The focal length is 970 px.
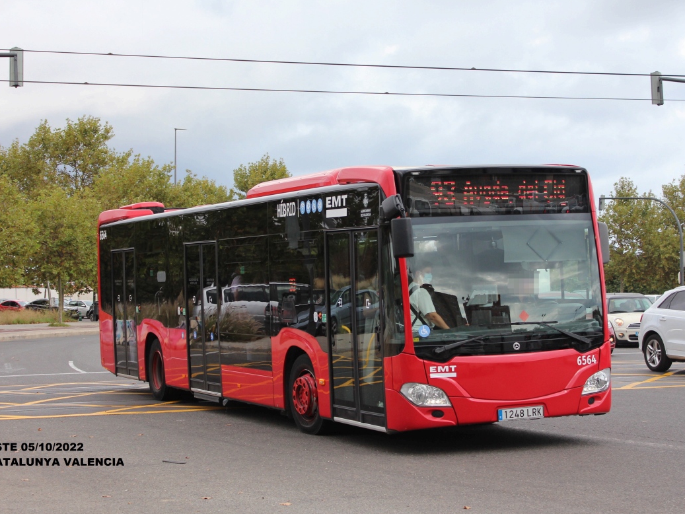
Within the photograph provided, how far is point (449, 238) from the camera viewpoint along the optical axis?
943 cm

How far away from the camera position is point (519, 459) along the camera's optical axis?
9.08 m

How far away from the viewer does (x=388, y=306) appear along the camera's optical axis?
936 centimetres

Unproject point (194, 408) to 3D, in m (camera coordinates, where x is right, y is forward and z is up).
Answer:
(-2.18, 14.36, -2.23)

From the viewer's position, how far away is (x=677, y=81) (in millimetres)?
21652

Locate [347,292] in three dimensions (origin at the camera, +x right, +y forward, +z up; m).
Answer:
(0.05, 10.09, -0.37)

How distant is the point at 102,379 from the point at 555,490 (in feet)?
49.2

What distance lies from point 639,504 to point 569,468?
5.09ft

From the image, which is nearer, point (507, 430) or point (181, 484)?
point (181, 484)

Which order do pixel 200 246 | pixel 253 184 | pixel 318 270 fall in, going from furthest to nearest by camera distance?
1. pixel 253 184
2. pixel 200 246
3. pixel 318 270

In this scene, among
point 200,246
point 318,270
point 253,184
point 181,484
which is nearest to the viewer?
point 181,484

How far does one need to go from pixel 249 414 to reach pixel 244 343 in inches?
60.5

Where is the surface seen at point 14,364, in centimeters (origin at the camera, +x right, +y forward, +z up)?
(-887, 2649, -291)

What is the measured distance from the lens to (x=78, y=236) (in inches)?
2321

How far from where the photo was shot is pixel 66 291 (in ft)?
222

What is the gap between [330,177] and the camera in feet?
35.9

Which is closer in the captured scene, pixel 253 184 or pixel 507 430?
pixel 507 430

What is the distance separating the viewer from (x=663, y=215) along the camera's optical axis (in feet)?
256

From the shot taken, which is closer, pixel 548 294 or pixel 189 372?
pixel 548 294

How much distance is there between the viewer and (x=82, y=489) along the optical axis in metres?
8.17

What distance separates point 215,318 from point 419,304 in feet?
15.1

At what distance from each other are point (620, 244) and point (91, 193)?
4235cm

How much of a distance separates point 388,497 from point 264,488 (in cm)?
111
